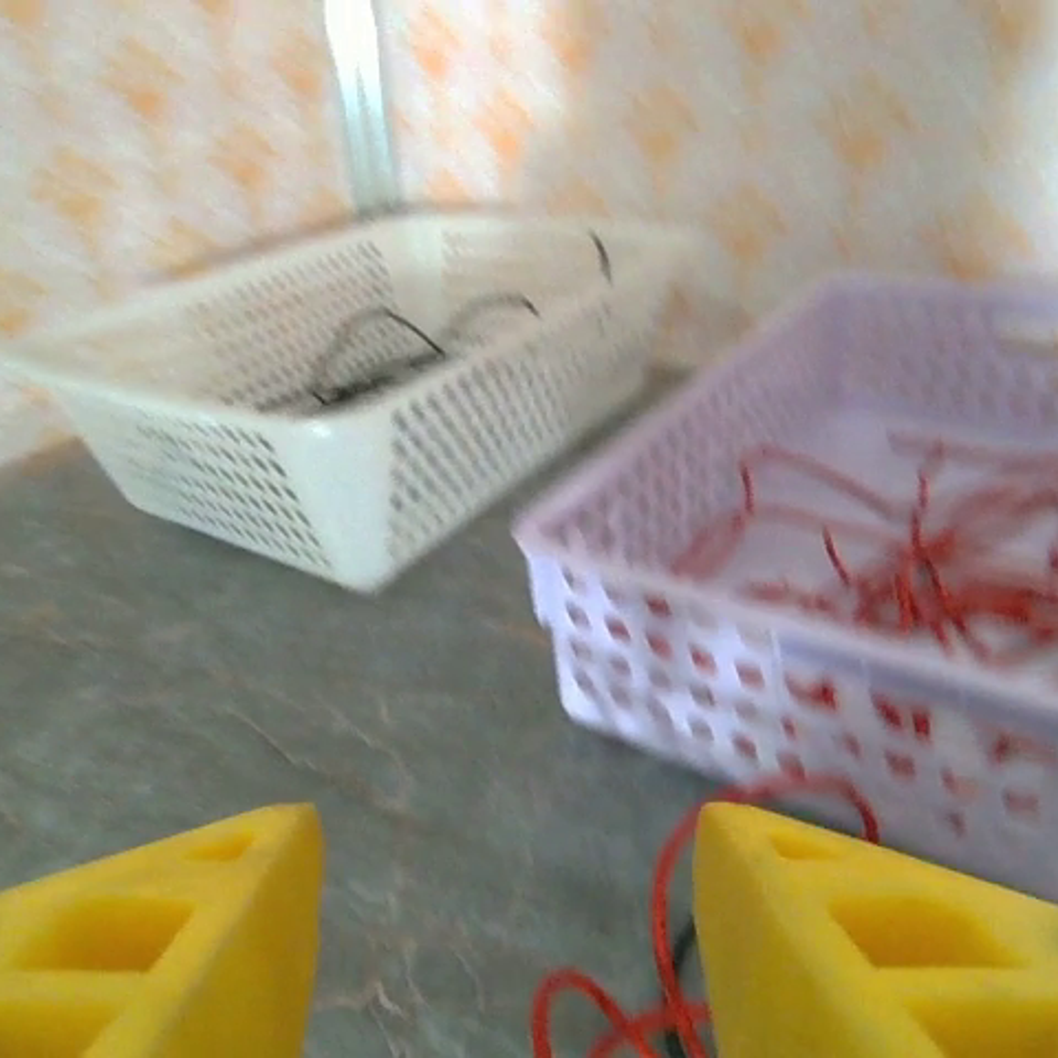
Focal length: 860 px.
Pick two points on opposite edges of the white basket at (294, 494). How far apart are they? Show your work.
True size ≈ 32.5 cm
Edge pixels: (117, 485), (657, 314)
Size in the image = √((657 − 117)² + (485 − 314)²) = 566 px
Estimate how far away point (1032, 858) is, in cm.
22.8
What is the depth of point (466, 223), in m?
0.633
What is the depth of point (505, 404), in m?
0.416
